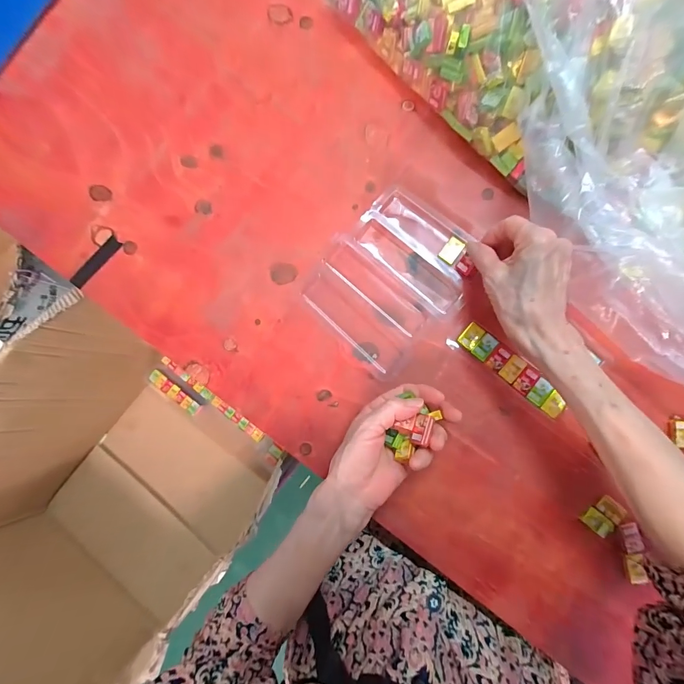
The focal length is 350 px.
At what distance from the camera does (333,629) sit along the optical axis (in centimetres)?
34.5

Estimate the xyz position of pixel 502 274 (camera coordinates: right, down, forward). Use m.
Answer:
(0.136, -0.057, 0.290)

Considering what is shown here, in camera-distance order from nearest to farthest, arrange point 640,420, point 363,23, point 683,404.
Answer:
point 640,420
point 683,404
point 363,23

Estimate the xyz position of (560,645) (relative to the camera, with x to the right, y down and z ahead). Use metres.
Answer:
(0.206, 0.286, 0.315)

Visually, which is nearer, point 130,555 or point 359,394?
point 359,394

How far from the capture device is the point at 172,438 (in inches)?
30.37

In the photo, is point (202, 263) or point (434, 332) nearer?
point (434, 332)

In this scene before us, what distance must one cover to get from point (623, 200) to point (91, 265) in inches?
21.34

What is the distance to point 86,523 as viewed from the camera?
745mm

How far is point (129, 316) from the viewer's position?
39.6cm

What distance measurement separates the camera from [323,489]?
292 millimetres

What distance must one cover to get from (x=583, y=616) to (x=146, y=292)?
538 millimetres

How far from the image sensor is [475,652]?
0.316m

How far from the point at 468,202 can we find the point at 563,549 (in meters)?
0.360

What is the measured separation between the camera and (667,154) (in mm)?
316

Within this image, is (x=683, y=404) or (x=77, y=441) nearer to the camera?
(x=683, y=404)

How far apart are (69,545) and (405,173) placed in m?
0.916

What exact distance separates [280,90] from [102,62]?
0.733 feet

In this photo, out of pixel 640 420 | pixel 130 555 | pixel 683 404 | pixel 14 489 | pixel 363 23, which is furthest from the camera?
pixel 130 555

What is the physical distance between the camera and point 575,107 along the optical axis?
281 mm

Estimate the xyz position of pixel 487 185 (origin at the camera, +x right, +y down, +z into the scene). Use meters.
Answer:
(0.156, -0.167, 0.371)

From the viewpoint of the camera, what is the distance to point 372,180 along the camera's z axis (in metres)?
0.390

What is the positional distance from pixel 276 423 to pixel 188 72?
1.382ft
